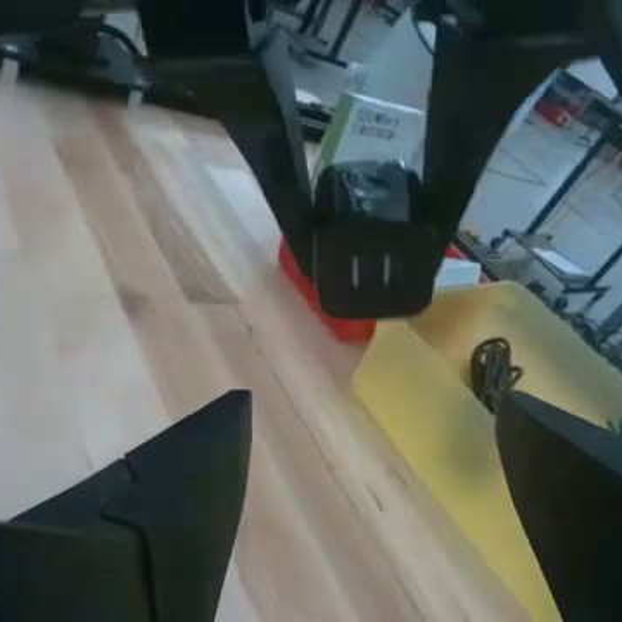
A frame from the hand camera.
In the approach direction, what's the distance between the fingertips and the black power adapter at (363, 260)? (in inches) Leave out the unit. 1.9
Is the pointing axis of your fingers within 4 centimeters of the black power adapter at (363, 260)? Yes
